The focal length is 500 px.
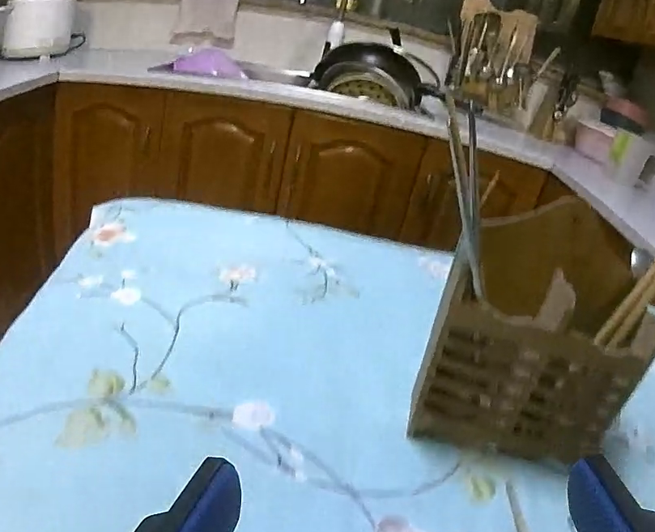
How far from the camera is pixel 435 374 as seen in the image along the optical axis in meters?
0.345

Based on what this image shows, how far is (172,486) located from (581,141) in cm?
168.2

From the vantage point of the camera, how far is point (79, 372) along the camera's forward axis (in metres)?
0.365

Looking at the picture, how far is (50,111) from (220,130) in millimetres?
537

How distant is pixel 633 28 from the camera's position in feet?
4.752

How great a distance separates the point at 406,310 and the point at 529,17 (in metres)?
1.498

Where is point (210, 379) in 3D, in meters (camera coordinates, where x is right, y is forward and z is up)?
(-0.093, 0.389, -0.087)

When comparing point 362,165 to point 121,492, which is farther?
point 362,165

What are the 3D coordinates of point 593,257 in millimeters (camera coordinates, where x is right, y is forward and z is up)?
(197, 344, 10)

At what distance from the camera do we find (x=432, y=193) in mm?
1261

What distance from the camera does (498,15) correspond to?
1555 millimetres

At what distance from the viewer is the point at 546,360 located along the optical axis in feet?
1.041

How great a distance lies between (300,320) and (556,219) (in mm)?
248

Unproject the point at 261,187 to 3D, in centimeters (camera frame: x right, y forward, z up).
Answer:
(-17.3, 130.2, 20.3)

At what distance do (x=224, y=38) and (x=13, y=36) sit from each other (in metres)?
0.764

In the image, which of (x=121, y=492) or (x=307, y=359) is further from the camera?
(x=307, y=359)

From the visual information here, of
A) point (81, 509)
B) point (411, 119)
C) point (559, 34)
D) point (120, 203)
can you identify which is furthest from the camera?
point (559, 34)

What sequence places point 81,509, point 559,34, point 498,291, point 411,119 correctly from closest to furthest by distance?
point 81,509, point 498,291, point 411,119, point 559,34

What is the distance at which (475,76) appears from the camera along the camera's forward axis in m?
1.611

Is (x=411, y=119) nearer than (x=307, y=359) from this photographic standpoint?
No

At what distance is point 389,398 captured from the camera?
40.6 centimetres

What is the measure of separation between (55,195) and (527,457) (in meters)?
1.455

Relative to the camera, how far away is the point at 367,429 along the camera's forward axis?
14.74 inches
